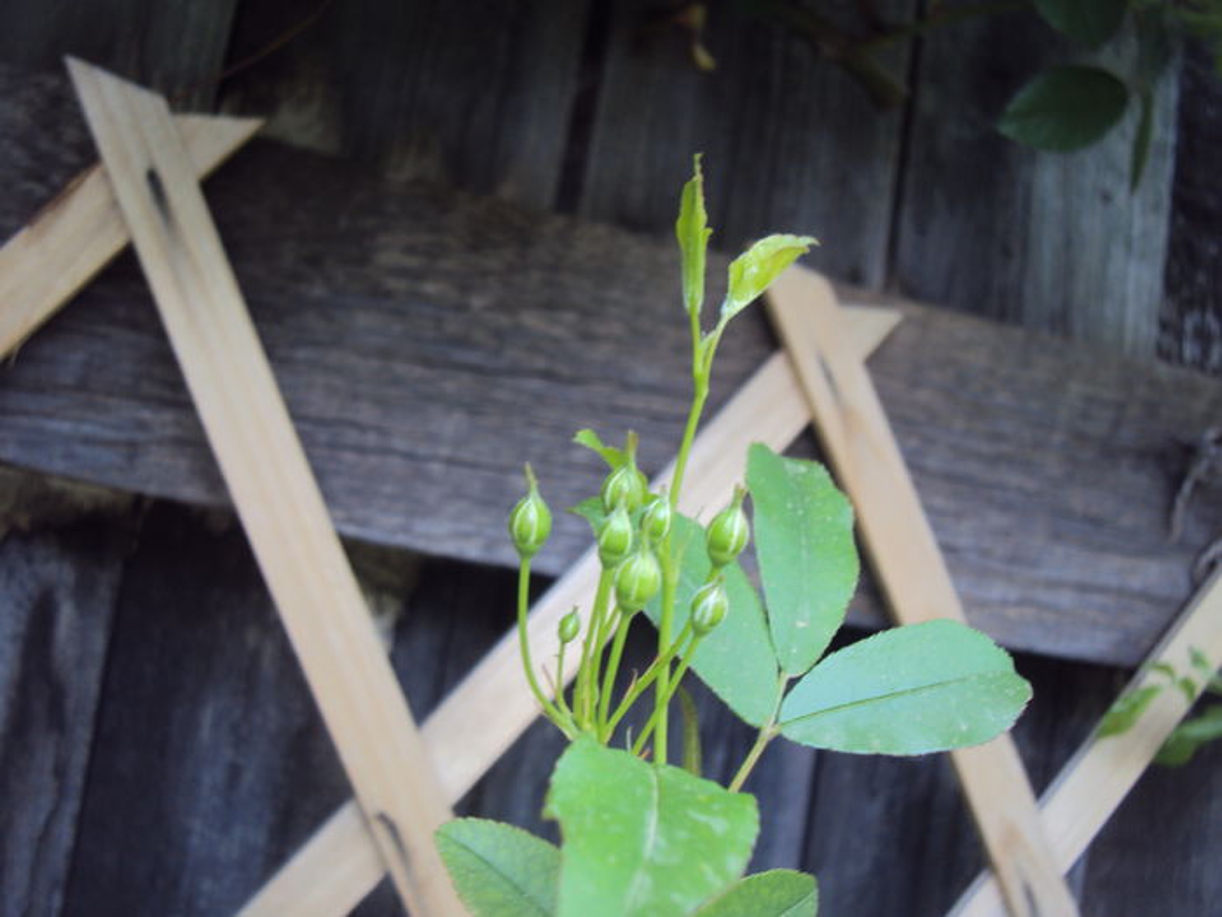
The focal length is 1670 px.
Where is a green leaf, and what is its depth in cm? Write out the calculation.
Pixel: (906, 692)
Opposite edges: (781, 711), (1022, 678)
Span in the image = √((1022 − 781)² + (711 − 678)²) = 243 px
Actual span ≈ 5.7 cm
Depth = focal length × actual span ÷ span in the image = 1670 × 5.7 ÷ 243 = 39.2 cm
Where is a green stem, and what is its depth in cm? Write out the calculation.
Pixel: (526, 652)
Opposite edges: (519, 565), (569, 737)
Span in the image = √((569 − 519)² + (737 − 565)²) = 179 px
Actual span ≈ 3.9 cm
Depth = focal length × actual span ÷ span in the image = 1670 × 3.9 ÷ 179 = 36.4 cm
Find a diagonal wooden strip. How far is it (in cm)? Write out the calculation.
Pixel: (271, 481)
Opposite edges: (96, 68), (446, 914)
Span in the image = √((446 − 96)² + (914 − 68)²) = 916 px
Actual span ≈ 30.7 cm
Depth = focal length × actual span ÷ span in the image = 1670 × 30.7 ÷ 916 = 56.0 cm
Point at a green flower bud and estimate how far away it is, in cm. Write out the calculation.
Pixel: (529, 521)
Opposite edges: (528, 559), (529, 467)
Span in the image = √((529 − 528)² + (559 − 467)²) = 92 px
Actual span ≈ 2.0 cm
Depth = focal length × actual span ÷ span in the image = 1670 × 2.0 ÷ 92 = 36.3 cm
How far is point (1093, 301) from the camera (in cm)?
75.6
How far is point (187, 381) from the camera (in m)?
0.557
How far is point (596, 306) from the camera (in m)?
0.626
